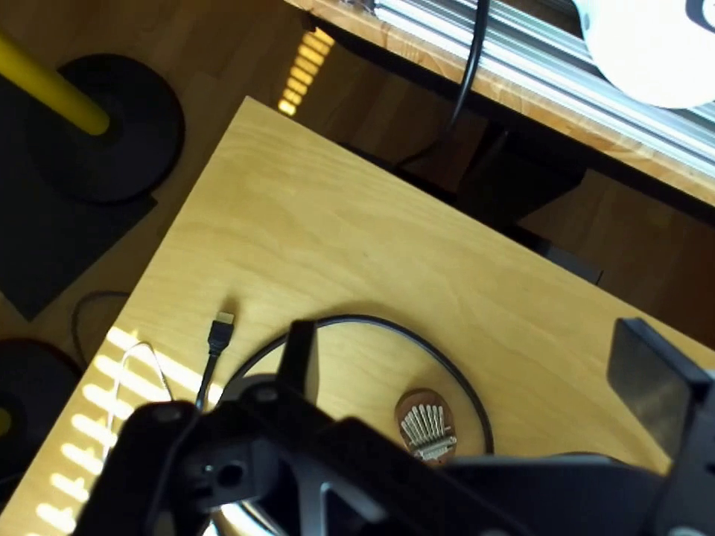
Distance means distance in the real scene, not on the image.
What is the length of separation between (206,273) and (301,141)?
15.6 centimetres

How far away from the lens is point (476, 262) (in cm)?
51.2

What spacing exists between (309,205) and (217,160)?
0.100 meters

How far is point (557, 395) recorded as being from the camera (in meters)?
0.498

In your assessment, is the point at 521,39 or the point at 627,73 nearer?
the point at 627,73

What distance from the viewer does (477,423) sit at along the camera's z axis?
49.8 cm

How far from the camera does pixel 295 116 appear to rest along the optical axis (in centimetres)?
132.8

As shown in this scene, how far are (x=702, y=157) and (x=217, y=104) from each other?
113.0cm

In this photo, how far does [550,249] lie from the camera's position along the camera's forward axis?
1129mm

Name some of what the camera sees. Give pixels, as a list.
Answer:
- thin black cable [362,318]

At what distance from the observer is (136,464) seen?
0.093m

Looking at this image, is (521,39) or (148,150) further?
(148,150)

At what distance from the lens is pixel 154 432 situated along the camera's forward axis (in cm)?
10.0

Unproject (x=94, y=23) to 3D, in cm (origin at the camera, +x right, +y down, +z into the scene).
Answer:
(-64.7, -60.2, 135.5)

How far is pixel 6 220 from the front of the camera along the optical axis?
1326 mm

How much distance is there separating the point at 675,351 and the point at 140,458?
0.121 metres

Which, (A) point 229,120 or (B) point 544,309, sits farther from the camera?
(A) point 229,120

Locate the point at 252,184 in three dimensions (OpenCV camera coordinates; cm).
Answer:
(-10.0, -8.1, 52.7)
